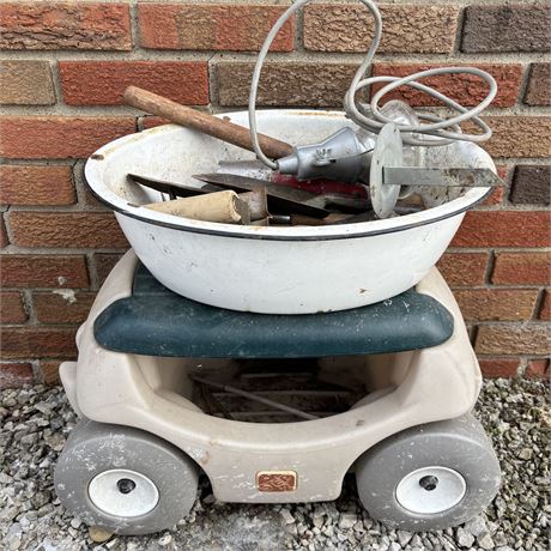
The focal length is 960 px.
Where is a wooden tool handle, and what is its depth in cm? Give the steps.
Location: (203, 122)
Edges: (125, 94), (290, 153)
Apparent span = sqrt((290 - 125)^2 + (153 - 94)^2) = 175 px
Physical span: about 22.7 cm
Depth = focal length * physical span / apparent span = 960 * 22.7 / 175 = 124.5 cm
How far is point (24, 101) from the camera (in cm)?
133.9
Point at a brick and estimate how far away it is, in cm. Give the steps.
Location: (394, 28)
Edges: (304, 28), (455, 29)
Apparent span = sqrt((455 - 304)^2 + (29 - 28)^2) = 151 px
Physical span: about 20.5 cm
Depth = focal length * physical span / apparent span = 960 * 20.5 / 151 = 130.3 cm
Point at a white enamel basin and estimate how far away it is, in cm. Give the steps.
Location: (272, 250)
Edges: (92, 189), (444, 247)
Apparent span = sqrt((444 - 92)^2 + (247 - 189)^2) = 357 px
Physical span: about 40.3 cm
Depth = focal length * physical span / apparent span = 960 * 40.3 / 357 = 108.4 cm
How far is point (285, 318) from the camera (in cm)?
113.6
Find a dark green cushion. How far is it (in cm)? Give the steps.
Location: (266, 333)
Edges: (94, 326), (449, 330)
Apparent span = sqrt((449 - 94)^2 + (330 - 326)^2) = 355 px
Physical span: about 42.0 cm
Depth = focal length * physical span / apparent span = 960 * 42.0 / 355 = 113.6 cm
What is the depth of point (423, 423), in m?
1.202
